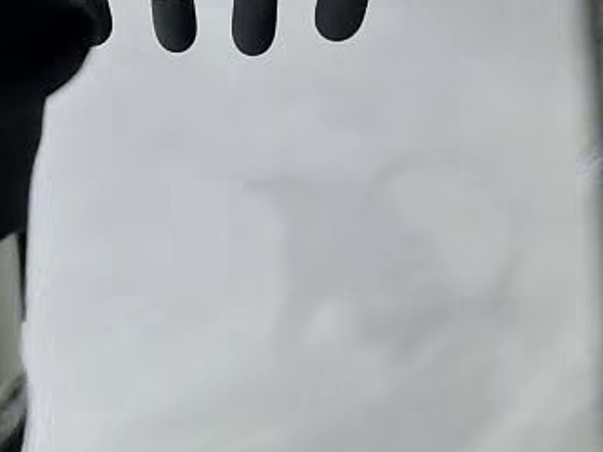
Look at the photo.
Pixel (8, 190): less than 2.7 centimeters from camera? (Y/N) N
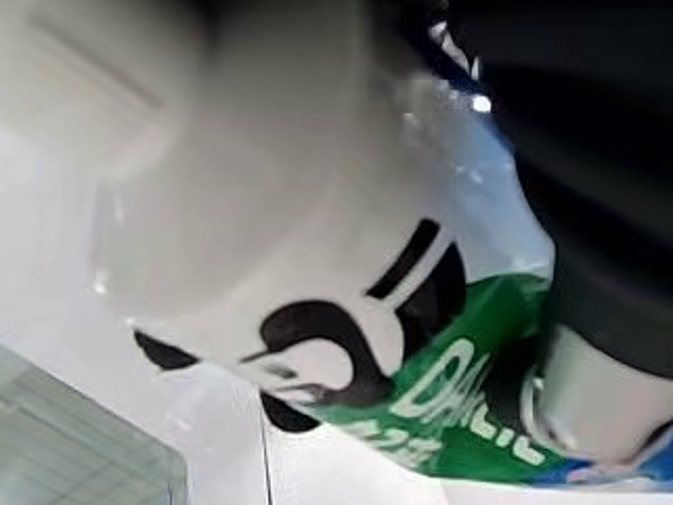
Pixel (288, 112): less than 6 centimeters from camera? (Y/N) N
